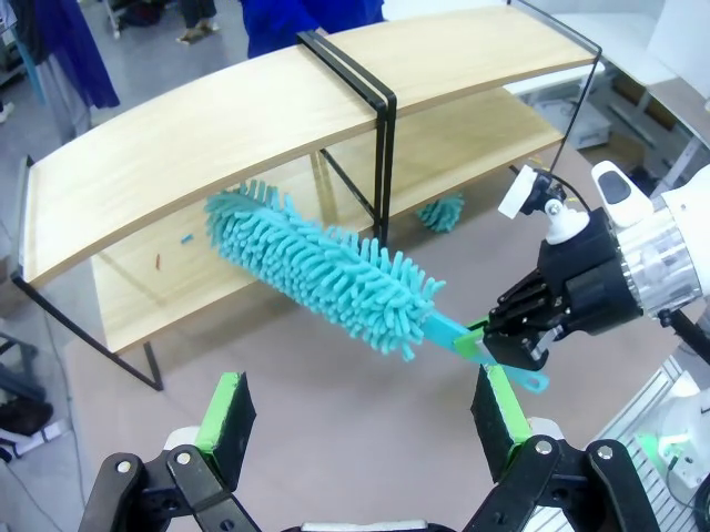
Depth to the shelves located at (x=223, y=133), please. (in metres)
0.382 m
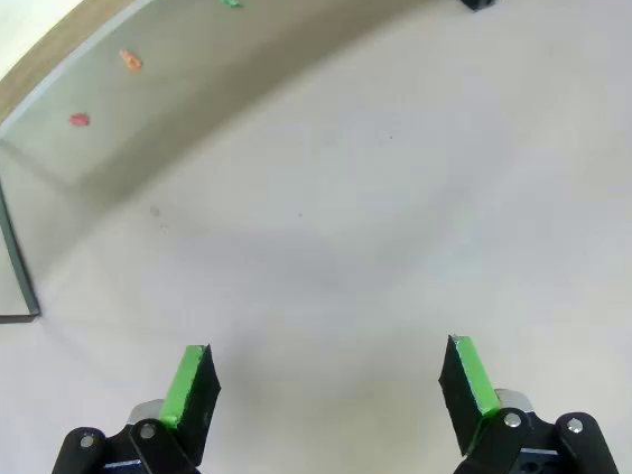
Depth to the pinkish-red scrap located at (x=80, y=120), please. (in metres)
0.275 m
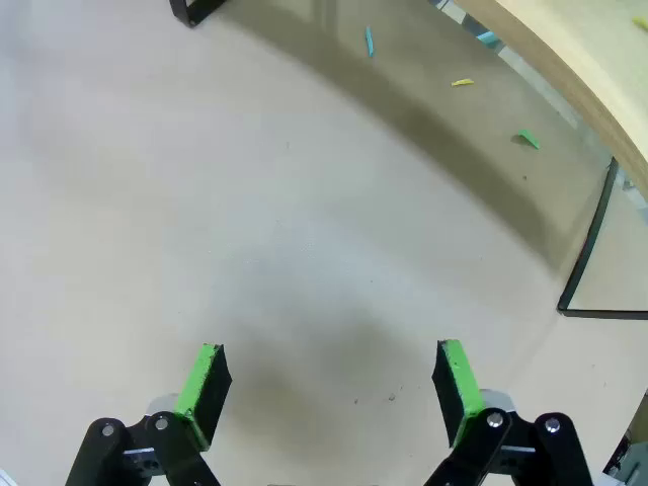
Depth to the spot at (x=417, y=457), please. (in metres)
0.242 m
